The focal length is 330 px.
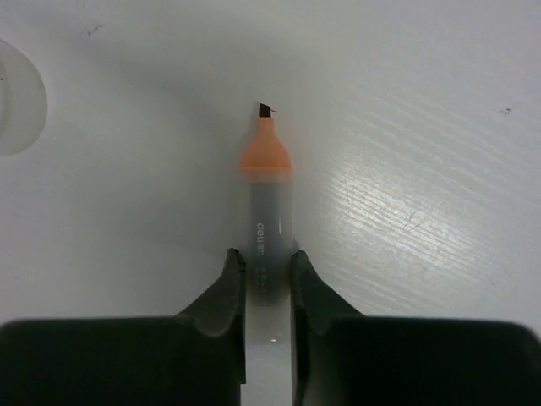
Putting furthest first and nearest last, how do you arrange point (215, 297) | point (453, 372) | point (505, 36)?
point (505, 36) > point (215, 297) > point (453, 372)

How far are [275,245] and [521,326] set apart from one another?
0.102 metres

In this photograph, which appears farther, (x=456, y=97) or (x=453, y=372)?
(x=456, y=97)

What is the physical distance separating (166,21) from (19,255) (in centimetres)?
12.8

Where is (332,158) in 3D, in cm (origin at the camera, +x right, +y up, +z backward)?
(2.5, 2.0, -14.3)

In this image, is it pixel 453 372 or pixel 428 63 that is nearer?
pixel 453 372

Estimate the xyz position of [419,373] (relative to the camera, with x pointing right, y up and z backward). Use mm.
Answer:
(14, -16, -32)

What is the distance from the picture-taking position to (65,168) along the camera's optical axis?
0.487ft

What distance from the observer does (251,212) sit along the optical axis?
0.132 metres

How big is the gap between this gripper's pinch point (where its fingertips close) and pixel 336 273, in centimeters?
3.1

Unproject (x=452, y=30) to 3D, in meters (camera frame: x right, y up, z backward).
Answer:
(0.072, 0.071, -0.133)

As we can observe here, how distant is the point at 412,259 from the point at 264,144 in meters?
0.084

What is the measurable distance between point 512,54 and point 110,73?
0.548 ft

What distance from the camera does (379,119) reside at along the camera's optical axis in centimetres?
14.0

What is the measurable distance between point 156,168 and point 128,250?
4.1 cm

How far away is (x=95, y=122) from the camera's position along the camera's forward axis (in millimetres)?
145

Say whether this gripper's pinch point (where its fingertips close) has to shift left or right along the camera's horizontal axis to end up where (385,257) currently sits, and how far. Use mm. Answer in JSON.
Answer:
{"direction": "right", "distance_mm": 51}

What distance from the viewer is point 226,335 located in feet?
0.260

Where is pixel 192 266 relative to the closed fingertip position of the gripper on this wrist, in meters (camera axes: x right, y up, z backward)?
(-0.036, -0.005, -0.005)

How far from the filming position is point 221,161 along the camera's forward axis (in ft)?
0.476

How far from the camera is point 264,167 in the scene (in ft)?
0.423

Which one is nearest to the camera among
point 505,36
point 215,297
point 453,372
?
point 453,372

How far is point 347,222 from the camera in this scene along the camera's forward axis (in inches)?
5.79

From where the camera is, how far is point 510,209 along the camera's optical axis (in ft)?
0.469

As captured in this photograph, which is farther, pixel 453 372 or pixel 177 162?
pixel 177 162

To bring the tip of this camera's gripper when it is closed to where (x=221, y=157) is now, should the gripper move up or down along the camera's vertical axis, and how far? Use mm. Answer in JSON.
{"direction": "up", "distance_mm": 44}

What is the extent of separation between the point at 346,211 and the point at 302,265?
3.9cm
